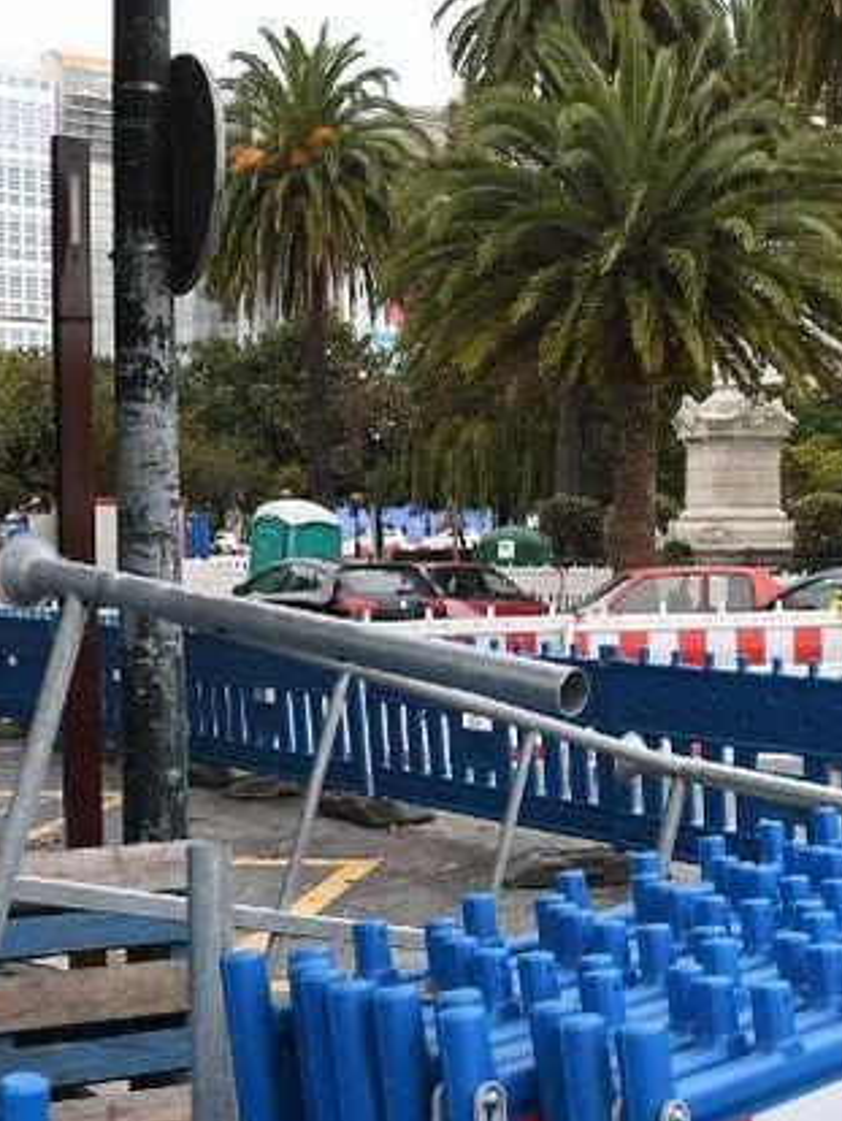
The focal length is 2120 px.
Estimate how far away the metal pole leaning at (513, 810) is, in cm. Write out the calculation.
Endpoints: (531, 730), (490, 890)
True span: about 37.2 cm
Span in the image = sqrt((531 - 490)^2 + (890 - 730)^2) = 165 px
Distance = focal length * true span / span in the image = 2120 * 37.2 / 165 = 478.0 cm
